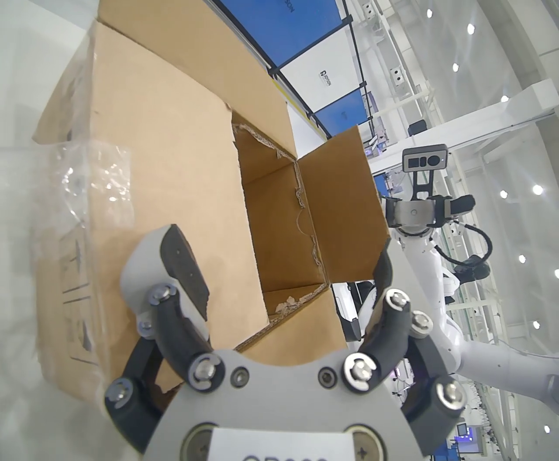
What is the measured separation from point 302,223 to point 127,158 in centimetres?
29.2

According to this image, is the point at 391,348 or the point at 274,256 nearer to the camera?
the point at 391,348

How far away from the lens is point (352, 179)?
32.9 cm

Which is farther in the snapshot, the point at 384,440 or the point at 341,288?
the point at 341,288

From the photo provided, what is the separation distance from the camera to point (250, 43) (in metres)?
2.230

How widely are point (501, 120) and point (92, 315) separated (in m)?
6.086

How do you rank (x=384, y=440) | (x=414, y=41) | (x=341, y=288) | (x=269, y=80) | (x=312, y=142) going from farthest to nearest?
(x=414, y=41)
(x=312, y=142)
(x=341, y=288)
(x=269, y=80)
(x=384, y=440)

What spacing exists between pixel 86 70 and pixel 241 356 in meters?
0.178

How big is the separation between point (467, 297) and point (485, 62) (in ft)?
19.403

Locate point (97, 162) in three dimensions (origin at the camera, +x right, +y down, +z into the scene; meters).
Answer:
(-0.099, -0.036, 0.104)

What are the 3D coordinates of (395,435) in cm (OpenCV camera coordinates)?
(2.7, 4.9, 4.6)

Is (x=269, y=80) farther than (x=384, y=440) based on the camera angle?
Yes

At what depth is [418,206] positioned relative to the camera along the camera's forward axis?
0.316m

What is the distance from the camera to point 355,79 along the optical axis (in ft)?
10.702

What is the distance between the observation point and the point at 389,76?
4.888m

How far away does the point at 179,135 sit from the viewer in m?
0.157

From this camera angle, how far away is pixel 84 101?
0.360 feet

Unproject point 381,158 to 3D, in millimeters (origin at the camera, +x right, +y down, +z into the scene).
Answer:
(2483, -1850, 5267)

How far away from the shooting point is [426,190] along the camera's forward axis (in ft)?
1.207

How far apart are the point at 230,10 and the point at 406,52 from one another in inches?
204.02

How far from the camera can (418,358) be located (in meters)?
0.073

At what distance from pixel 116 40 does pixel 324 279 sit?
1.179ft

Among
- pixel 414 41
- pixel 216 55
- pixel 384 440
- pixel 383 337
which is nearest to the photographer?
pixel 384 440
